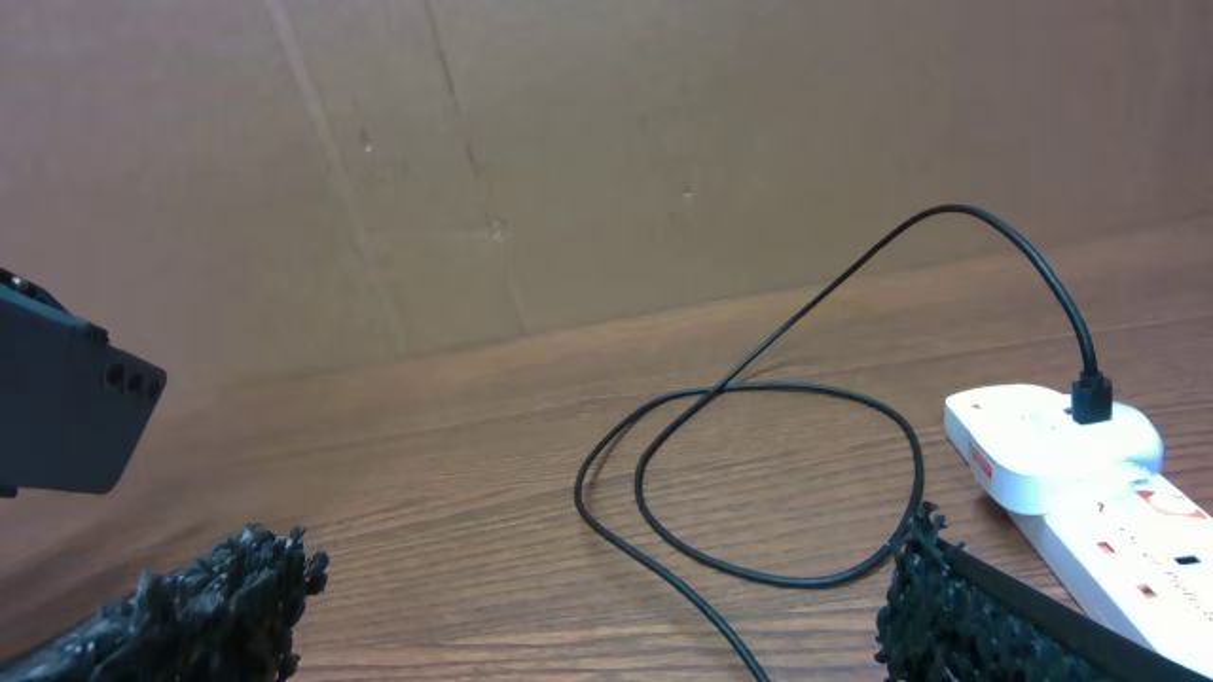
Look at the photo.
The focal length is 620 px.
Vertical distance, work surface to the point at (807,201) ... 0.084 m
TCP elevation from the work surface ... 0.188 m
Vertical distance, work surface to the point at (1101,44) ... 0.165 m
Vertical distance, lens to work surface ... 0.258 m
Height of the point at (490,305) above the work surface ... 0.040 m
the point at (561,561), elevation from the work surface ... 0.000 m
